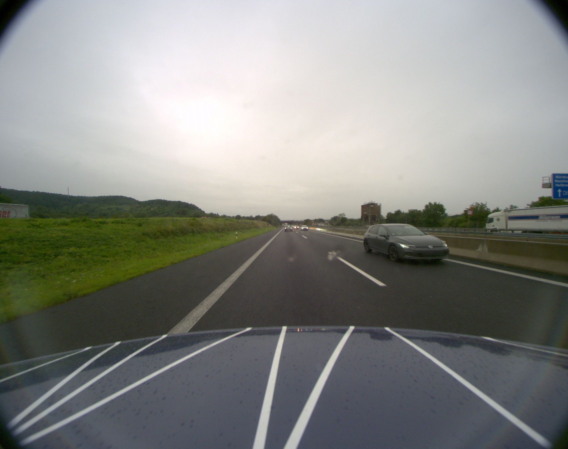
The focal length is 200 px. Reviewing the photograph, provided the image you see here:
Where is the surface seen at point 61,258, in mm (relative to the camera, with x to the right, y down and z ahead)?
(-9355, 1312, 8326)

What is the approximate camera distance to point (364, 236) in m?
10.6

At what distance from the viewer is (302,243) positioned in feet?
56.7

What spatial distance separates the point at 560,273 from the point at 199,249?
52.3 ft

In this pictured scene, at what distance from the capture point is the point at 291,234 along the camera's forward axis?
32207 mm

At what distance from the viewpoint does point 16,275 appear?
655cm

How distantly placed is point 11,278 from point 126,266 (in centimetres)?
312

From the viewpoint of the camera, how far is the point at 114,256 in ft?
32.8

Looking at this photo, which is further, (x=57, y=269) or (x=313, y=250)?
(x=313, y=250)

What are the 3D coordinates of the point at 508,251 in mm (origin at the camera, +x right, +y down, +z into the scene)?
(7296, 798, 6511)

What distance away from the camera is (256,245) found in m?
16.7

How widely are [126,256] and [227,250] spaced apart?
5419mm

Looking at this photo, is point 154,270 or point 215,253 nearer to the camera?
point 154,270

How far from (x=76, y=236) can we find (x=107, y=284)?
787 cm

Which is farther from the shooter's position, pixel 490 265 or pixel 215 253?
pixel 215 253

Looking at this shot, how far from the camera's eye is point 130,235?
1332cm

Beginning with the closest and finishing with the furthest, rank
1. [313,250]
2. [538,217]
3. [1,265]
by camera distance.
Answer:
1. [1,265]
2. [313,250]
3. [538,217]

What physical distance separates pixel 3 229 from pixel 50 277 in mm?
7899

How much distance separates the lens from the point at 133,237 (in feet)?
43.3

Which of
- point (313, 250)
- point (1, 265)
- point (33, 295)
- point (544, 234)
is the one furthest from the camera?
point (544, 234)

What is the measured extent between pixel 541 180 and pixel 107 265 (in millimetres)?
48694

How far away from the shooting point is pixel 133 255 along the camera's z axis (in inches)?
431

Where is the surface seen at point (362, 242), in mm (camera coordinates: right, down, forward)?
(4208, 845, 10844)
